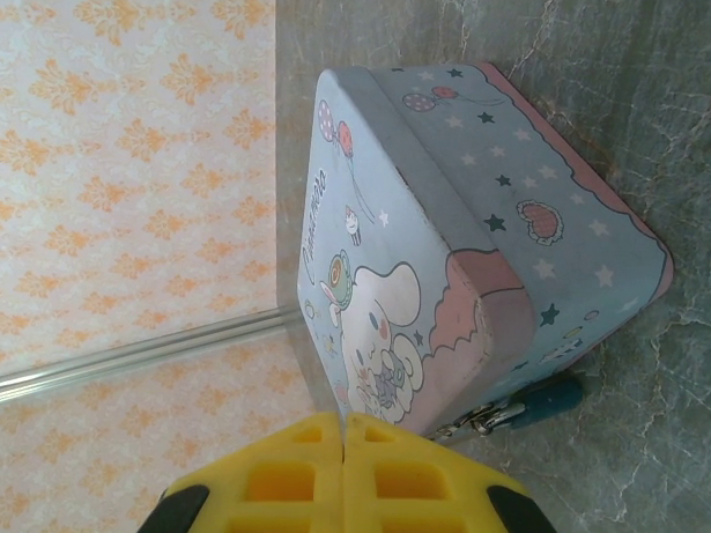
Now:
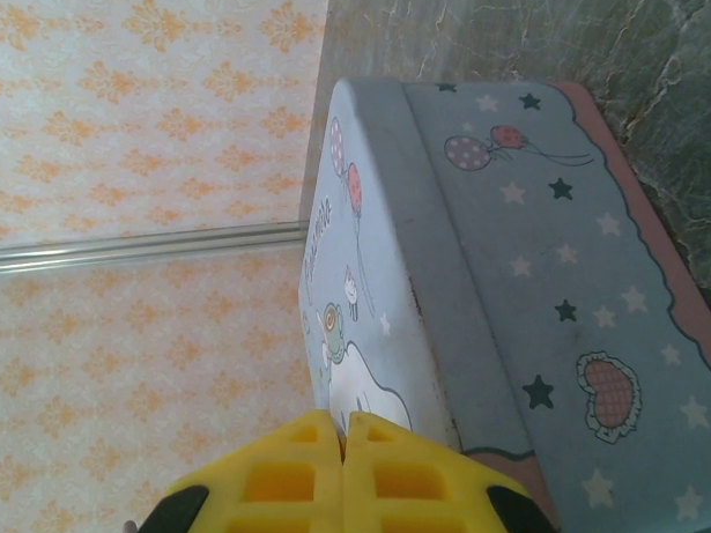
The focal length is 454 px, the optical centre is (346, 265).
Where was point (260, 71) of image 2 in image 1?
[228, 167]
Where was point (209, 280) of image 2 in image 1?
[201, 376]
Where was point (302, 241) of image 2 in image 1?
[283, 324]
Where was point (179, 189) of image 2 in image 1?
[166, 288]
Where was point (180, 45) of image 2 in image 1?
[162, 154]
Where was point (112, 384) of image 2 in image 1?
[112, 495]
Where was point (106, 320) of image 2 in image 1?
[102, 432]
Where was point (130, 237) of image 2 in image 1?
[120, 347]
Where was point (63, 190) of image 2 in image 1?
[58, 303]
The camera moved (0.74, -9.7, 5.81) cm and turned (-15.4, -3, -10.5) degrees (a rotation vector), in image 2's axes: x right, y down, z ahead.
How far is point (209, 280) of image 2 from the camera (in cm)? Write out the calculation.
In image 1: (201, 376)
Lens distortion: small
Corrected for the turn = (201, 376) rotated by (15.4, 3, 10.5) degrees = (223, 227)
Shift in y = 227 - 280 = -53 px
Pixels from centre = 227 - 265 = -38 px
Depth = (focal length * move down - pixels from centre * move ahead) / shift = (454 * (-9.7) - (-38) * 5.81) / (-53) = (-4403.8 - (-220.78)) / (-53) = -4183.02 / (-53) = 78.9 cm
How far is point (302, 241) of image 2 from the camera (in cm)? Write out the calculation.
In image 1: (283, 324)
Lens distortion: small
Corrected for the turn = (283, 324) rotated by (15.4, 3, 10.5) degrees = (308, 192)
Shift in y = 192 - 241 = -49 px
Pixels from centre = 192 - 265 = -73 px
Depth = (focal length * move down - pixels from centre * move ahead) / shift = (454 * (-9.7) - (-73) * 5.81) / (-49) = (-4403.8 - (-424.13)) / (-49) = -3979.67 / (-49) = 81.2 cm
